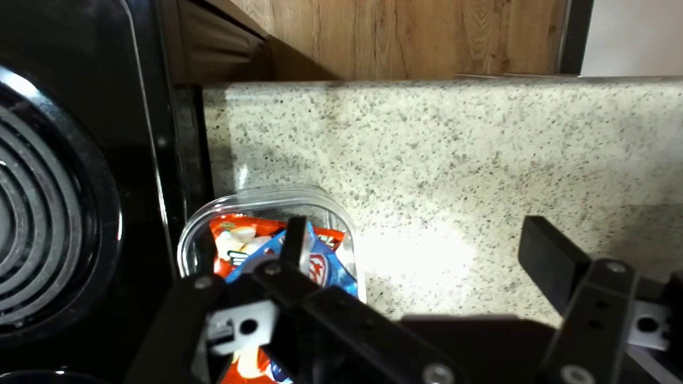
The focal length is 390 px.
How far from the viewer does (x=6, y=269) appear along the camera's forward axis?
0.925ft

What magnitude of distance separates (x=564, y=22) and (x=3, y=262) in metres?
1.338

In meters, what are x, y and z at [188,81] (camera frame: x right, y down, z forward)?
(-0.118, -0.084, 0.296)

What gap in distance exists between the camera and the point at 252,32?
0.714 metres

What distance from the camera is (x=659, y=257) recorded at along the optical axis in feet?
1.380

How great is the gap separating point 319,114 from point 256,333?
242 mm

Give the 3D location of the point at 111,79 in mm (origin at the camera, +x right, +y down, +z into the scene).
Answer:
(-153, -75, 258)

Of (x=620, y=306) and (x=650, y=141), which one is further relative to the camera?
(x=650, y=141)

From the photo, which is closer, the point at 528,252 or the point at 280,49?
the point at 528,252

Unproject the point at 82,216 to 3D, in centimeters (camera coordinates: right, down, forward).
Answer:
(-18.6, 1.7, 27.8)

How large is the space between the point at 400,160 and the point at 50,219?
27.3cm

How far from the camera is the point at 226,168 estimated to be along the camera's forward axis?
33.8 centimetres

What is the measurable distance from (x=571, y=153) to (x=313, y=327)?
0.366 meters

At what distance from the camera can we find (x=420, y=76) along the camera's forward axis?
1.142 meters

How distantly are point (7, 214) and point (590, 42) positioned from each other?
1232mm

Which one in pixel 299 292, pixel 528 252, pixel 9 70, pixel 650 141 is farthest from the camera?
pixel 650 141

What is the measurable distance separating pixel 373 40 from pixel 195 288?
43.35 inches

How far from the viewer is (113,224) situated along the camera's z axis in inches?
11.34

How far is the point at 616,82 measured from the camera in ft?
1.172

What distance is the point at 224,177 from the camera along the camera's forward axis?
34.0cm

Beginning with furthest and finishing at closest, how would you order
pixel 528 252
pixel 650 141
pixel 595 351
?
pixel 650 141 → pixel 528 252 → pixel 595 351

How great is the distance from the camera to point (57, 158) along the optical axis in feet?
0.868

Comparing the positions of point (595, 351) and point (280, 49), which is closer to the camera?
point (595, 351)
